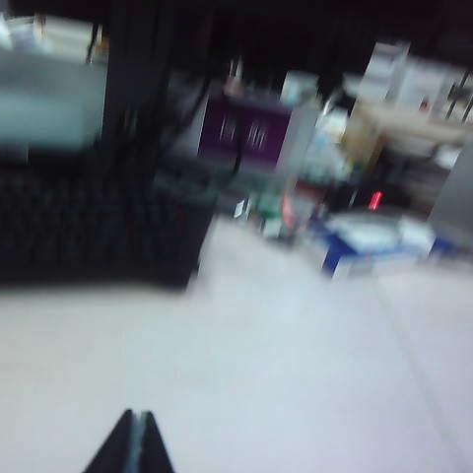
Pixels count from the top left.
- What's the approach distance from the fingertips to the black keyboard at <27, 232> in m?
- 0.33 m.
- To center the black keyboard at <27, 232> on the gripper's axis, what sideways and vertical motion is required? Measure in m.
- Left by 0.15 m, down by 0.13 m.
